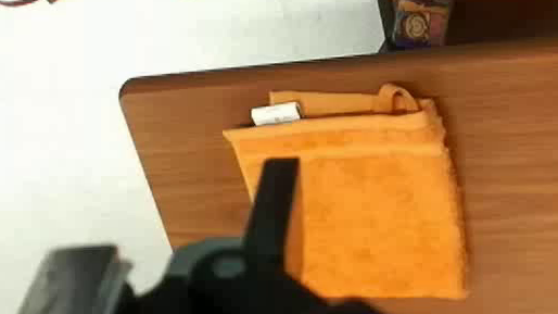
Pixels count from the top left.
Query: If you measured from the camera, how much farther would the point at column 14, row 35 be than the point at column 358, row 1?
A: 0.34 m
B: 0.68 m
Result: A
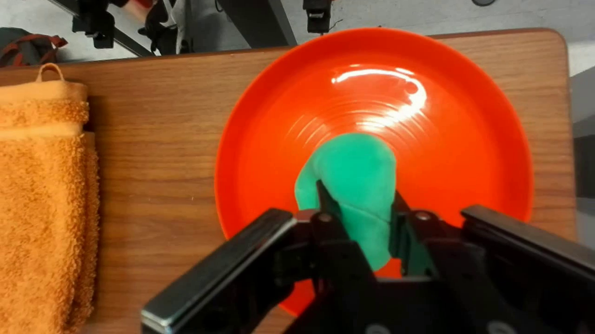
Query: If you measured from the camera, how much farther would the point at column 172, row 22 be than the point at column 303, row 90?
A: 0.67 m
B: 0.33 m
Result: A
